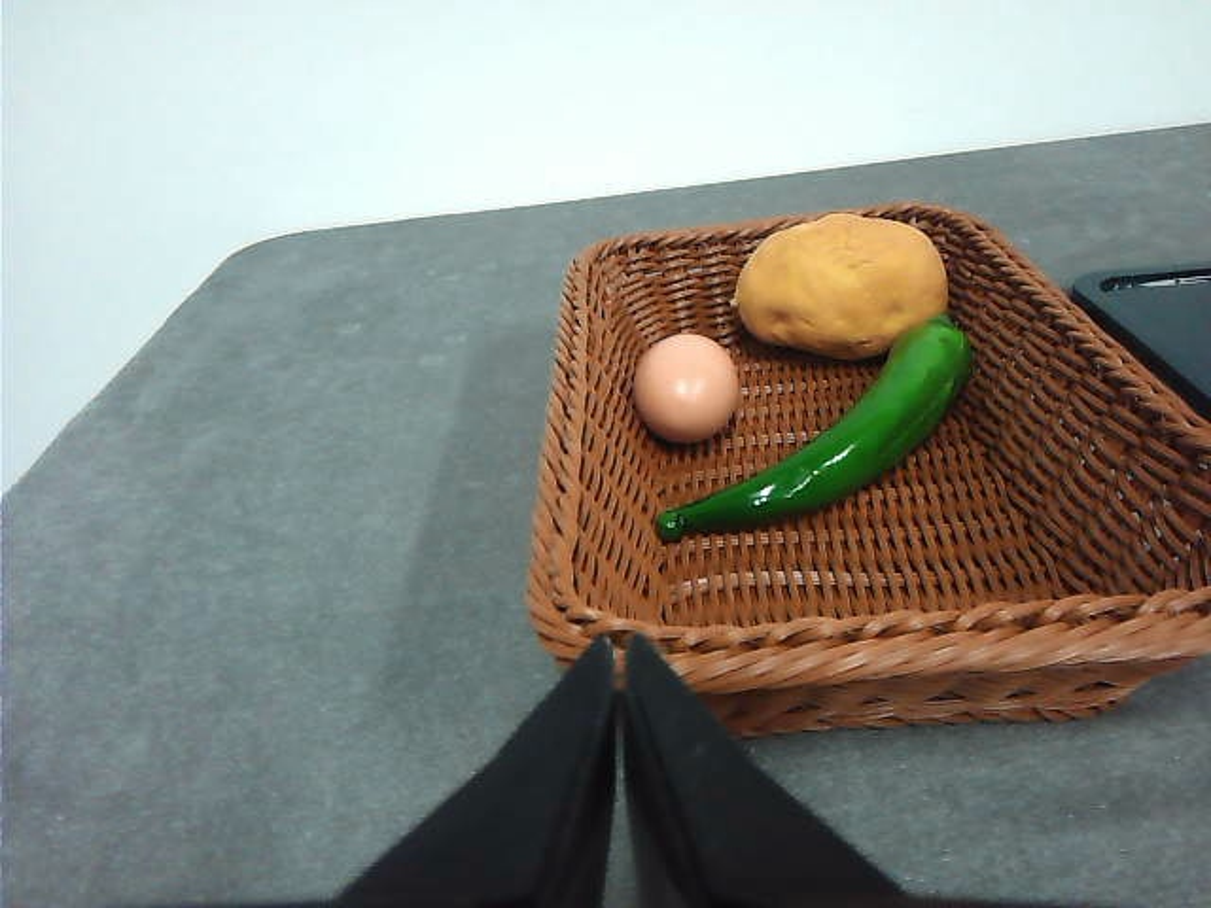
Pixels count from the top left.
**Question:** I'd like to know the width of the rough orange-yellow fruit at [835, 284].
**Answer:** Somewhere near 64 millimetres.

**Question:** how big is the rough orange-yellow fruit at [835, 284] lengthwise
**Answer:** It measures roughly 90 millimetres.

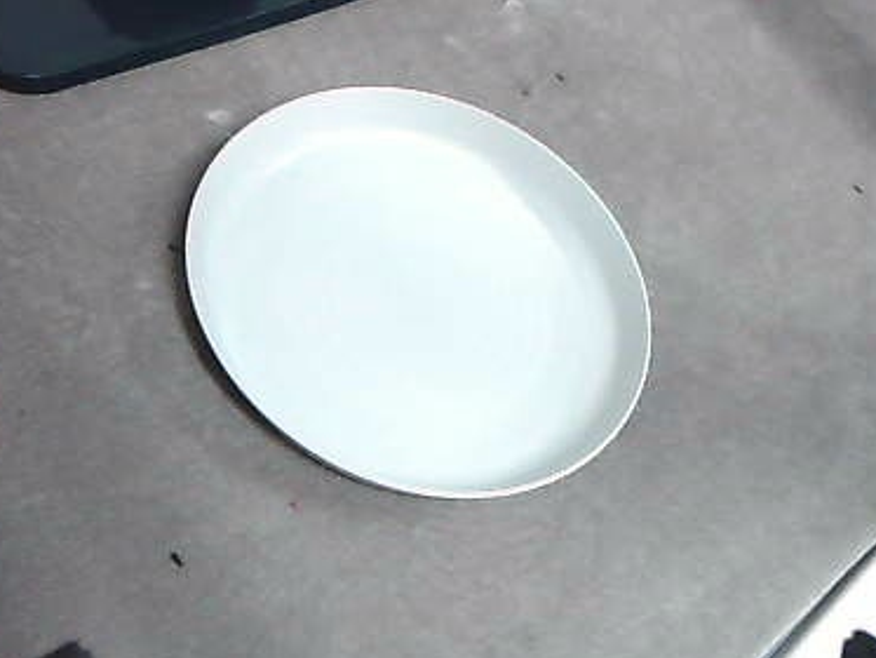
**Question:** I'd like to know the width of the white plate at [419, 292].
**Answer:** Somewhere near 187 millimetres.

